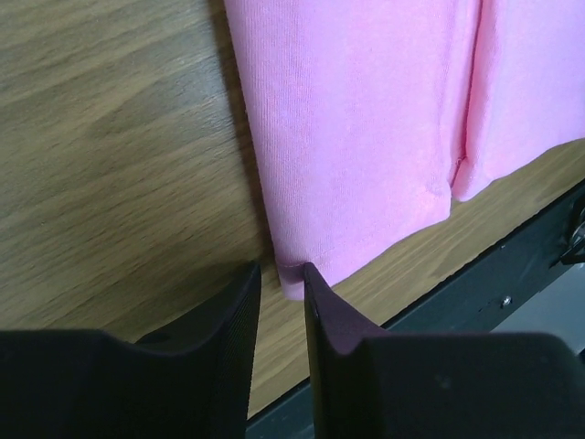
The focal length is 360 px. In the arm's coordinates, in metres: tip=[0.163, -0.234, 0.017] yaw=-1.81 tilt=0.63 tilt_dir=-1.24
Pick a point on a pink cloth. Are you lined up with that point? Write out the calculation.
Pink cloth: at (356, 86)
Going straight down, the gripper lands at: (279, 269)
Gap right in the picture ≈ 0.033 m
Gap up in the picture ≈ 0.069 m
Picture right, in the arm's axes = (cos(yaw), sin(yaw)) = (cos(-1.81), sin(-1.81)) = (-0.237, -0.972)
Picture up, in the arm's axes = (-sin(yaw), cos(yaw)) = (0.972, -0.237)
Move = gap right · picture right + gap up · picture up = 0.033 · (-0.237, -0.972) + 0.069 · (0.972, -0.237) = (0.059, -0.048) m
Target = tip + move = (0.163, -0.234) + (0.059, -0.048) = (0.222, -0.282) m
Length of the move = √(0.059² + (-0.048)²) = 0.076 m
Lined up (within 0.02 m)? 0.076 ≥ 0.02, so no
